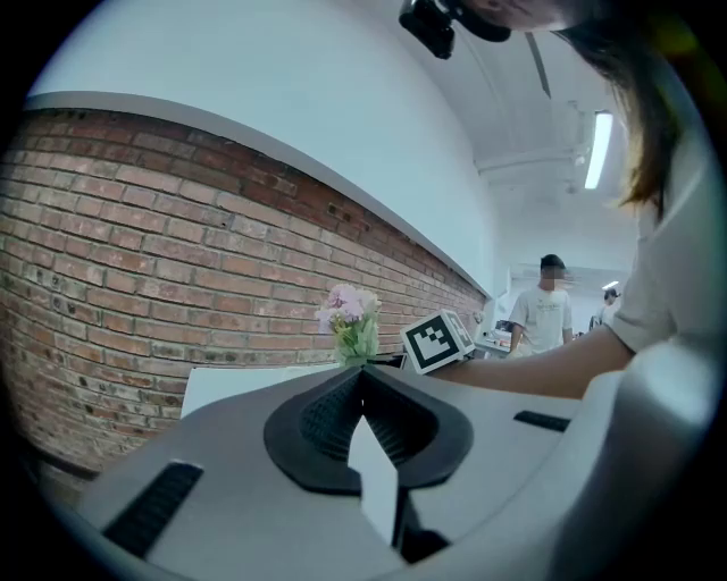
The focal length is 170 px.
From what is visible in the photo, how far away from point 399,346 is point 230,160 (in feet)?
3.85

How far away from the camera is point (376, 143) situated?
0.56m

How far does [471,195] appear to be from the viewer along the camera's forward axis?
4.739 feet

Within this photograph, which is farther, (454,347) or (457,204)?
(457,204)

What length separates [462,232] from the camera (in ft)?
4.06

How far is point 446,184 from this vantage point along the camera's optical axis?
101.1 cm

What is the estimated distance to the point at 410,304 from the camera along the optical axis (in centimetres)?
104.9

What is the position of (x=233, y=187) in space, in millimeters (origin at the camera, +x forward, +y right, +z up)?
(398, -385, 298)

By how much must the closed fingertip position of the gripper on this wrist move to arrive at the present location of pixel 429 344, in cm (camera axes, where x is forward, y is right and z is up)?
(8.4, 7.4, -1.6)

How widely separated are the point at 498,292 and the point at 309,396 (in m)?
3.67

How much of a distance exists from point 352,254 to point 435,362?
597mm

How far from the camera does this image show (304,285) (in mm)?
593

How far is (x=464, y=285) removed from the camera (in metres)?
1.77

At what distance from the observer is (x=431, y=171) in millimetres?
856

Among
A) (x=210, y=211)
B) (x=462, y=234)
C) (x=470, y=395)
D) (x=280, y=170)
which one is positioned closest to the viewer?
(x=470, y=395)

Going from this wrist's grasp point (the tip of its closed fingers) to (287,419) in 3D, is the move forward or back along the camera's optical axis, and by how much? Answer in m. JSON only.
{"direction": "back", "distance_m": 0.056}

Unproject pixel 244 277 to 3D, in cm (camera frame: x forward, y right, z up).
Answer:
(46.0, -35.6, 3.0)

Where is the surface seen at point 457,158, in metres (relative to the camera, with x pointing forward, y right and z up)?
(1.170, 0.821, 1.124)

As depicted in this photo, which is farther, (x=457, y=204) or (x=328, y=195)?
(x=457, y=204)

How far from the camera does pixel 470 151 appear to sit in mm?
1527

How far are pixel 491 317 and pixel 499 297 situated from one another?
47.5 cm

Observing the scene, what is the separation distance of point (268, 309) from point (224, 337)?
0.17 metres

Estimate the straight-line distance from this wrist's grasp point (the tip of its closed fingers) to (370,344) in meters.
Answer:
0.18

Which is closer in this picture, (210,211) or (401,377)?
(401,377)

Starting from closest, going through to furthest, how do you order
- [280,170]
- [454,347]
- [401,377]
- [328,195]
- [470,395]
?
[470,395] → [401,377] → [454,347] → [280,170] → [328,195]

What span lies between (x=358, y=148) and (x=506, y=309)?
20.325ft

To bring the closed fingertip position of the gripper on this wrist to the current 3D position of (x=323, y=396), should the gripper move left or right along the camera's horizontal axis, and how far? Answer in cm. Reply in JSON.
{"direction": "left", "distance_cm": 2.7}
